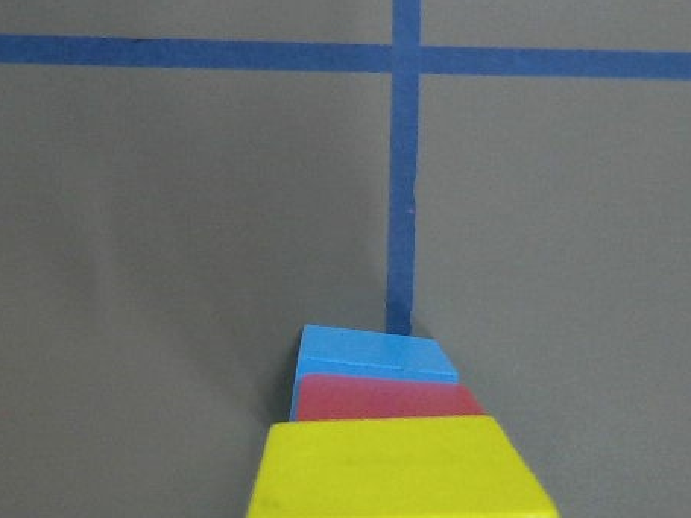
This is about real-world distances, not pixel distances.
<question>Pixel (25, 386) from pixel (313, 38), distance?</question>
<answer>16.2 centimetres</answer>
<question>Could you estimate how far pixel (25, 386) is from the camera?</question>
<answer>25.7 centimetres</answer>
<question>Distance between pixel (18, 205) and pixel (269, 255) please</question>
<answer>9.0 centimetres</answer>
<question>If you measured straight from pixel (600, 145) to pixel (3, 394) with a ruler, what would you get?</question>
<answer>23.4 centimetres</answer>
